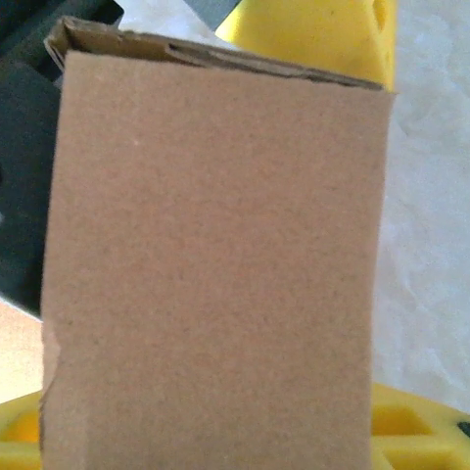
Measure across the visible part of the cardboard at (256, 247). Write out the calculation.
True span: about 4.0 cm
Endpoints: (47, 244), (375, 250)
Span in the image = sqrt((375 - 47)^2 + (250 - 244)^2) = 328 px
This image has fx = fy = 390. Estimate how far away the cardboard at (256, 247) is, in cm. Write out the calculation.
Distance from the camera = focal length * true span / span in the image = 390 * 4.0 / 328 = 4.8 cm
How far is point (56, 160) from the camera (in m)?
0.047
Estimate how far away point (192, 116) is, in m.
0.048
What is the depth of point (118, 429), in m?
0.045
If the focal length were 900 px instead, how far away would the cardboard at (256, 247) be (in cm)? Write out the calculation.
Distance from the camera = focal length * true span / span in the image = 900 * 4.0 / 328 = 11.0 cm
